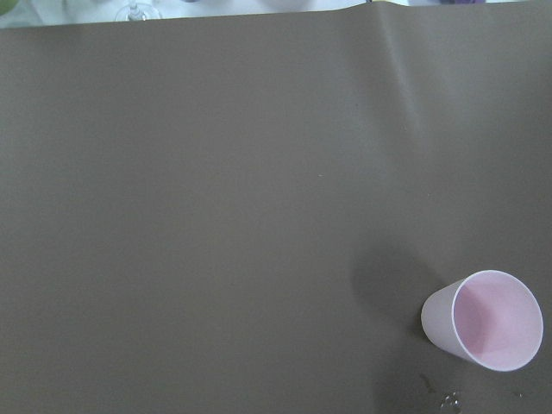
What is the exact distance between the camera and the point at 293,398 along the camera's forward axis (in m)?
0.37

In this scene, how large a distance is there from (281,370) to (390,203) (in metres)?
0.20

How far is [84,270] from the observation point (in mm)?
388

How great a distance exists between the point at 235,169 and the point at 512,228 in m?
0.31

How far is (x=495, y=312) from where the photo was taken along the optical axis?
380 mm

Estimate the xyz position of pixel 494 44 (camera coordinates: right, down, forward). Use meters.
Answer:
(0.275, -0.208, 0.505)

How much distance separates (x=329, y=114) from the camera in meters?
0.46

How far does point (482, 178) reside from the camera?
17.65 inches

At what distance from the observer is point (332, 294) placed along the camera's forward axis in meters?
0.40

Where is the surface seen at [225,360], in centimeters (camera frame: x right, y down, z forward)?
(-4.7, 14.1, 37.4)

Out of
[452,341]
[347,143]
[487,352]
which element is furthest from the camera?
[347,143]

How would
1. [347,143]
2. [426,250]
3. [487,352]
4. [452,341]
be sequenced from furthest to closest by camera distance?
[347,143] > [426,250] > [487,352] > [452,341]

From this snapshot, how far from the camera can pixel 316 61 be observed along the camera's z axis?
47.6 centimetres

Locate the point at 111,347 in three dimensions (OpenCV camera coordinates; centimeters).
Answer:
(-15.2, 12.7, 37.0)

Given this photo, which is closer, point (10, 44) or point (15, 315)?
point (15, 315)

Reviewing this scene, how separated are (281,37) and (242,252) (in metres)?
0.26

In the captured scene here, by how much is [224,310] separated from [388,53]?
356 mm

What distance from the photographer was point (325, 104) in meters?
0.46

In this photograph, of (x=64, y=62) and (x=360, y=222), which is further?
(x=64, y=62)

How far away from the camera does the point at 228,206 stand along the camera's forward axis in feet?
1.37

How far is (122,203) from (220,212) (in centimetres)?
9.9

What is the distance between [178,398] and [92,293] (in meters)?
0.13
